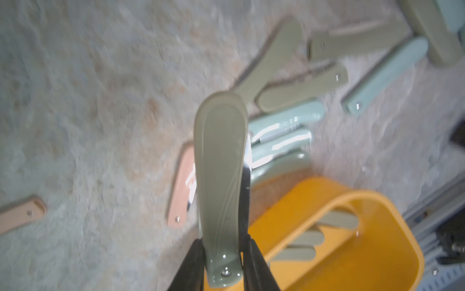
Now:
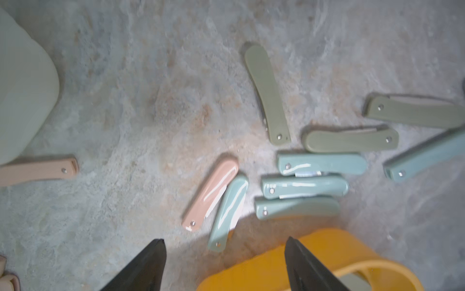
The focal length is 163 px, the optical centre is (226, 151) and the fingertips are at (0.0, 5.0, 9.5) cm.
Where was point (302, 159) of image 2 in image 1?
[262, 123]
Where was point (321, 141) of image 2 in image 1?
[275, 98]
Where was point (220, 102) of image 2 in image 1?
[163, 92]
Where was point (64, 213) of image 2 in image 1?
[49, 253]
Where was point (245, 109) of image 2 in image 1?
[191, 90]
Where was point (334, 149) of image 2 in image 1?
[289, 103]
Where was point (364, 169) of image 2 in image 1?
[323, 112]
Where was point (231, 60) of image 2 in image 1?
[160, 44]
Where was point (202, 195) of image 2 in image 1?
[177, 190]
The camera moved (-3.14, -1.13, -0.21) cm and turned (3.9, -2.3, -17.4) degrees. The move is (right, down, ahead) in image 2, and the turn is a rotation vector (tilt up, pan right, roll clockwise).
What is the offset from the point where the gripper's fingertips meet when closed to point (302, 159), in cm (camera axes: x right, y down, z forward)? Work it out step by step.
In image 1: (262, 123)
Lens distortion: small
With the camera's turn undone = (262, 123) rotated by (-3.9, 2.3, 17.4) degrees = (274, 147)
Disparity in x = 274 - 302 = -28 px
Pixels from centre = 274 - 226 = 48 px
Depth = (focal length × move right - pixels from centre × move ahead) / disparity = (163 × (-3.14) - 48 × (-0.21)) / (-28) = (-511.82 - (-10.08)) / (-28) = -501.74 / (-28) = 17.9 cm
Right of the camera = (x - centre x) × depth / focal length = (302 - 226) × 17.9 / 163 = 8.3 cm
Down from the camera = (y - centre y) × depth / focal length = (159 - 151) × 17.9 / 163 = 0.9 cm
Offset = (right, down, depth) - fingertips = (8.3, 0.9, 17.9) - (0.0, 5.0, 9.5) = (8.3, -4.1, 8.4) cm
If I closed now, would that point be between the fingertips? no
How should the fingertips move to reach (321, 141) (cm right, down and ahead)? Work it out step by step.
In image 1: (275, 98)
Lens distortion: small
With the camera's turn undone = (275, 98) rotated by (-3.9, 2.3, 17.4) degrees = (293, 127)
Disparity in x = 293 - 321 = -28 px
Pixels from centre = 293 - 226 = 67 px
Depth = (focal length × move right - pixels from centre × move ahead) / disparity = (163 × (-3.14) - 67 × (-0.21)) / (-28) = (-511.82 - (-14.07)) / (-28) = -497.75 / (-28) = 17.8 cm
Right of the camera = (x - centre x) × depth / focal length = (321 - 226) × 17.8 / 163 = 10.4 cm
Down from the camera = (y - centre y) × depth / focal length = (141 - 151) × 17.8 / 163 = -1.1 cm
Offset = (right, down, depth) - fingertips = (10.4, -1.1, 17.8) - (0.0, 5.0, 9.5) = (10.4, -6.1, 8.3) cm
If I closed now, would that point be between the fingertips? no
